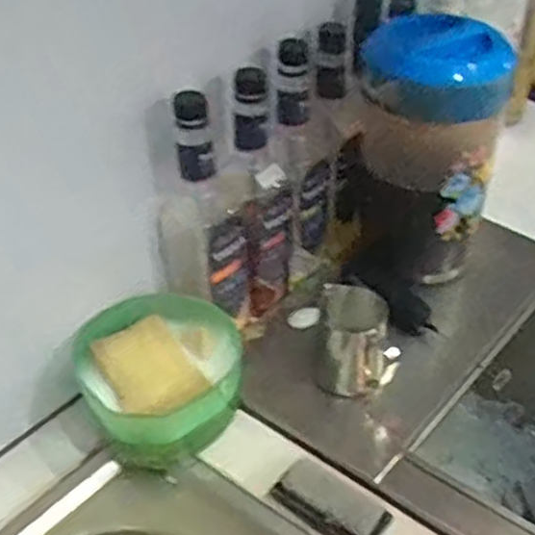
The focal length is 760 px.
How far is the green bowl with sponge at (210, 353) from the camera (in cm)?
73.0
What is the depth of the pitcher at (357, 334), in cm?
76.1
